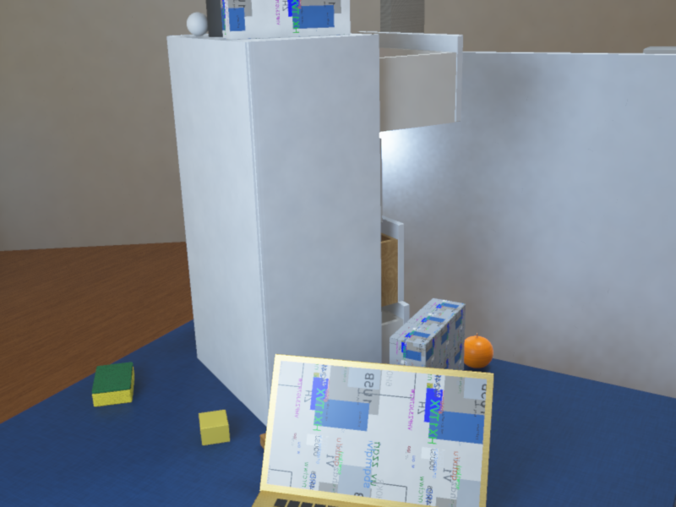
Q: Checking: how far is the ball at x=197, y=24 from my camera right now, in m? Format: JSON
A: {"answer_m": 1.29}
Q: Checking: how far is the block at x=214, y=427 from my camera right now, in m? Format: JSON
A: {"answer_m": 1.23}
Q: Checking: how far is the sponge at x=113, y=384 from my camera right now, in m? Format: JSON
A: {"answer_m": 1.38}
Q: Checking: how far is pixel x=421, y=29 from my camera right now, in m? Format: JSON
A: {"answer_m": 2.80}
